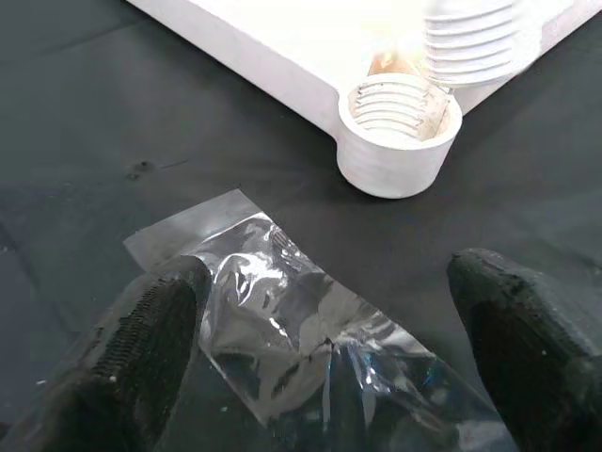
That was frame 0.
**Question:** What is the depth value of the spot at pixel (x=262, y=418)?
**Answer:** 12.2 centimetres

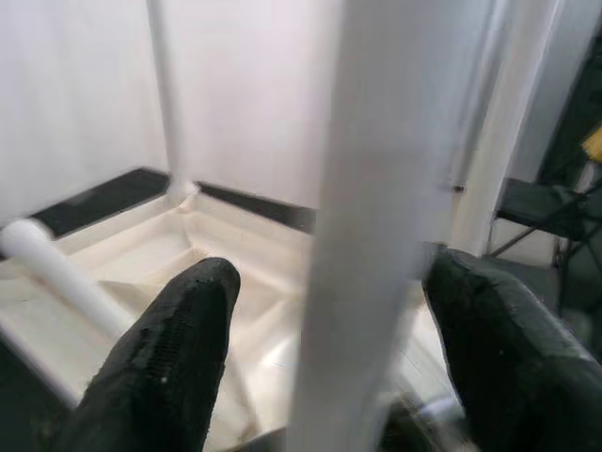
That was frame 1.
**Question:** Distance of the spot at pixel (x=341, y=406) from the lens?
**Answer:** 10.4 centimetres

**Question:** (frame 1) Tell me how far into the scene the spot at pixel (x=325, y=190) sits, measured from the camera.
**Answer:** 8.4 centimetres

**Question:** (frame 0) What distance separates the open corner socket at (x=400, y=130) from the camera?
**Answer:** 19.1 centimetres

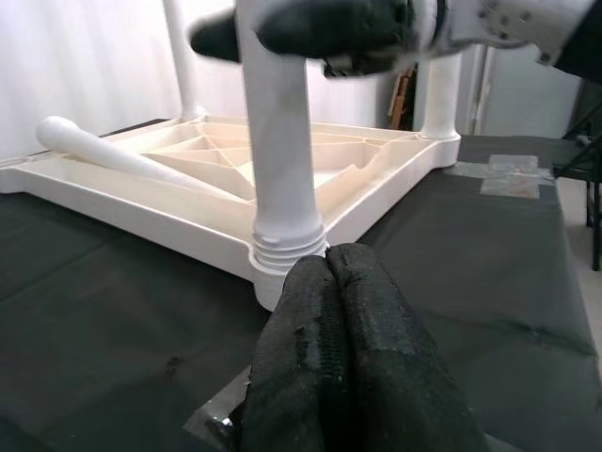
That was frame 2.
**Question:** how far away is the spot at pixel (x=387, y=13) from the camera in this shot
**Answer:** 19.7 centimetres

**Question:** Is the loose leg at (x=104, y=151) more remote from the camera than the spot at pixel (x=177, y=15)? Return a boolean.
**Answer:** false

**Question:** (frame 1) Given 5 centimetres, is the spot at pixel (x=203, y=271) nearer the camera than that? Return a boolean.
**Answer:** false

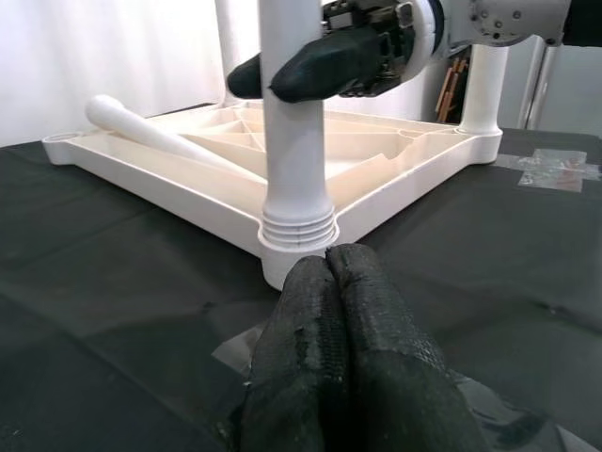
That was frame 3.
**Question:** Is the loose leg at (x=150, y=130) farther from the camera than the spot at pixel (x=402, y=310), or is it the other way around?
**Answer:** the loose leg at (x=150, y=130)

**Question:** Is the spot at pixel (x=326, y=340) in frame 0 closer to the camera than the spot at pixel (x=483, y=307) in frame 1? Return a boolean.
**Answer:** false

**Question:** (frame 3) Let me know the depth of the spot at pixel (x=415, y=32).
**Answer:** 23.5 centimetres

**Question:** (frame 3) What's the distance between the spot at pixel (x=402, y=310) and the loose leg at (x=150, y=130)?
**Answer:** 46.6 centimetres

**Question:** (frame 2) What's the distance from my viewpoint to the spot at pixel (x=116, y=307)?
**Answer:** 26.4 centimetres

